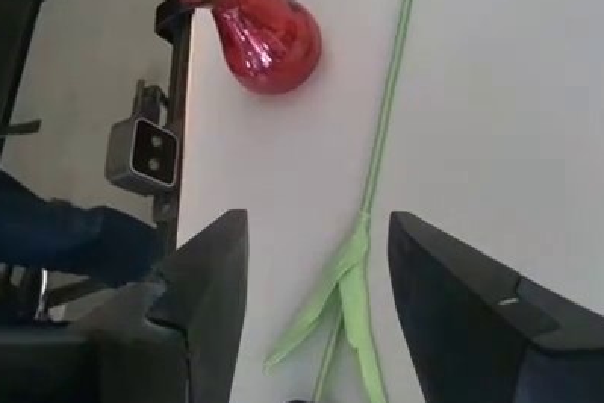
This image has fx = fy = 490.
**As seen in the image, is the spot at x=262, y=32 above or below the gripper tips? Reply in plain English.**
In the image, the spot at x=262, y=32 is above the gripper tips.

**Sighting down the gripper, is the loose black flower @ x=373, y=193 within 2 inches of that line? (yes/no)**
no

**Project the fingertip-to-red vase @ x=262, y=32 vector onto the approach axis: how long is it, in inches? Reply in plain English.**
About 8.8 inches, forward only.

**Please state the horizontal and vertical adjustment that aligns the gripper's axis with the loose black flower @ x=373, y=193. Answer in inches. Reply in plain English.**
Move 1.9 inches right and 2.9 inches down.

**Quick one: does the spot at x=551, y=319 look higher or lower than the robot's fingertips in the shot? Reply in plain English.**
The spot at x=551, y=319 is lower in the shot.

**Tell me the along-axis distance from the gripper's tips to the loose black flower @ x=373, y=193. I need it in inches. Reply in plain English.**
Approximately 6.7 inches.

